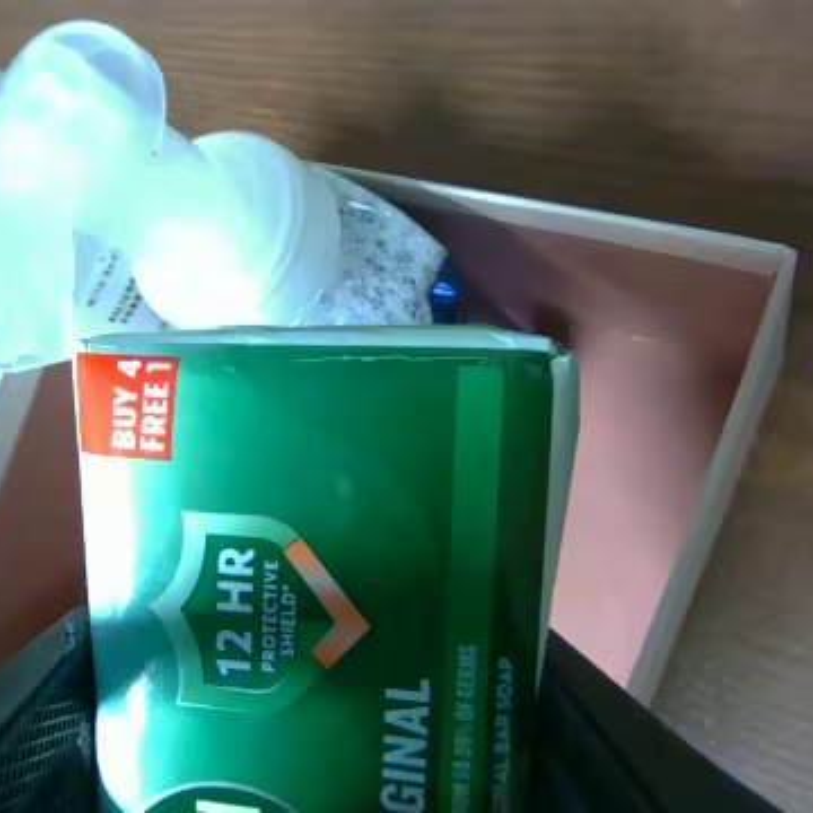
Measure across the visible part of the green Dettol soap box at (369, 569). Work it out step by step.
Actual span ≈ 4.7 cm
Edge pixels: (89, 574), (555, 567)
Span in pixels = sqrt((555 - 89)^2 + (574 - 567)^2) = 466 px
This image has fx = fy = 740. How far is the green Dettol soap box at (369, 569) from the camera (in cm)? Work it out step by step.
Depth = focal length * actual span / span in pixels = 740 * 4.7 / 466 = 7.5 cm
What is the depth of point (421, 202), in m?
0.164
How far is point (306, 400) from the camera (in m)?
0.069
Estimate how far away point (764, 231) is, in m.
0.204
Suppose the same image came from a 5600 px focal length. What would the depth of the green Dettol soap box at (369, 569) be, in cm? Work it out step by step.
Depth = focal length * actual span / span in pixels = 5600 * 4.7 / 466 = 56.5 cm
